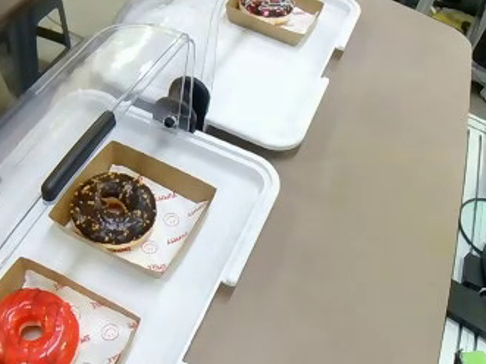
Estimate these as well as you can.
[request] Give your best guess for how wide the chocolate donut at (112, 210) is.
[reply] about 9.2 centimetres
[request] Range to the red-glazed donut at (28, 358)?
[reply] about 43.6 centimetres
